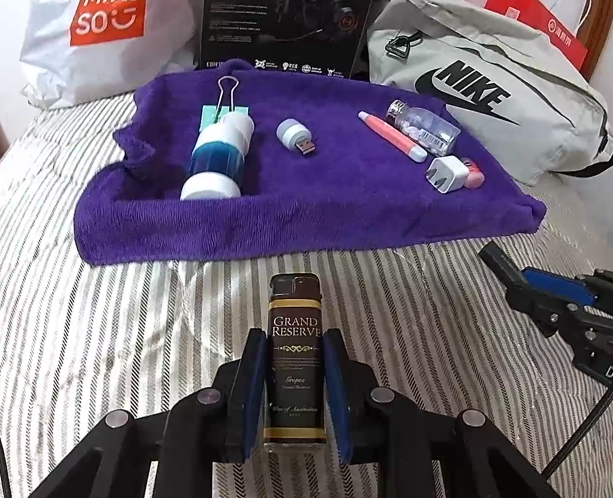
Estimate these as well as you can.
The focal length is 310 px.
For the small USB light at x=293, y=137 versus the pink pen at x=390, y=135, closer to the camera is the small USB light.
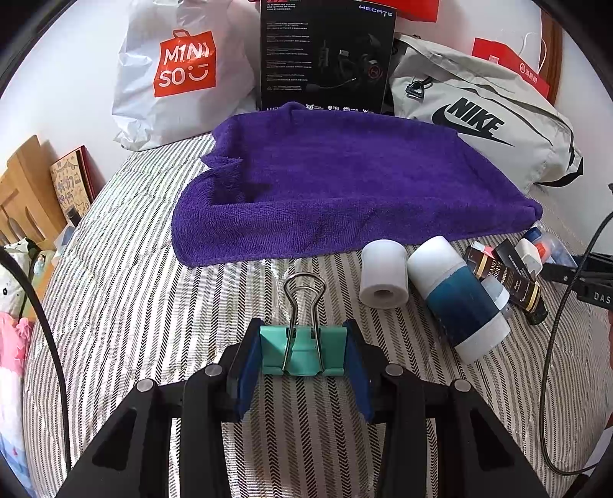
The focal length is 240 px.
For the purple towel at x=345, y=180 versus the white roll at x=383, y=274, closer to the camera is the white roll.
